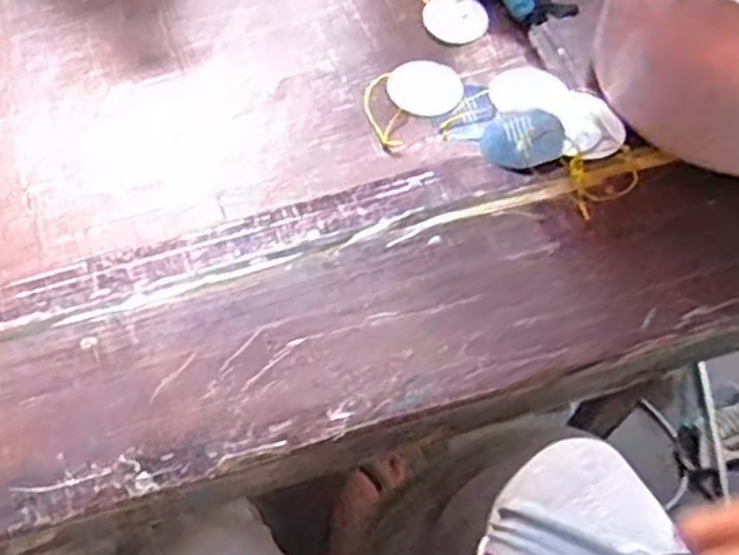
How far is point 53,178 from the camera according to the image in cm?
54.5

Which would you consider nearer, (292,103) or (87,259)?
(87,259)

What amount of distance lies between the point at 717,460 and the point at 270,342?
94.5 centimetres

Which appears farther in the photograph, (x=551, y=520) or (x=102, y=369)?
(x=102, y=369)

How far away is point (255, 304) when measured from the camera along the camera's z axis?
19.38 inches

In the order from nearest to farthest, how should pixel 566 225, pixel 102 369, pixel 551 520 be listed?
pixel 551 520 < pixel 102 369 < pixel 566 225

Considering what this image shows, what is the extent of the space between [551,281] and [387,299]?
0.330ft

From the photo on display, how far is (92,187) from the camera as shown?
0.542m

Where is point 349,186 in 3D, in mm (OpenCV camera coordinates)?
(-17, -62, 549)

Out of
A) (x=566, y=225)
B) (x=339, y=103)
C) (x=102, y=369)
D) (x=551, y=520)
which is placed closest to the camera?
(x=551, y=520)

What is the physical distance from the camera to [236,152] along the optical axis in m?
0.565

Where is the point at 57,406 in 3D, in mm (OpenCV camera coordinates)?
(-189, 78, 447)

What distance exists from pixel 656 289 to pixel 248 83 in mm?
325

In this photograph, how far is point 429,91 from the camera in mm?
598

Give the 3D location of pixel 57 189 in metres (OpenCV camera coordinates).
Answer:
(-0.225, -0.064, 0.539)

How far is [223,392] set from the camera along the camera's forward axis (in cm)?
45.9

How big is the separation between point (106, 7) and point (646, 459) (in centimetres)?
99.8

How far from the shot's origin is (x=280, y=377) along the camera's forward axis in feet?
1.529

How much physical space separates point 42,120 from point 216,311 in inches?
8.84

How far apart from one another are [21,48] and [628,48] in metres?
0.455

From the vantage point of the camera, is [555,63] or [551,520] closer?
[551,520]

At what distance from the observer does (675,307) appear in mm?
514

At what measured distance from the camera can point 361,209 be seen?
53.7 cm
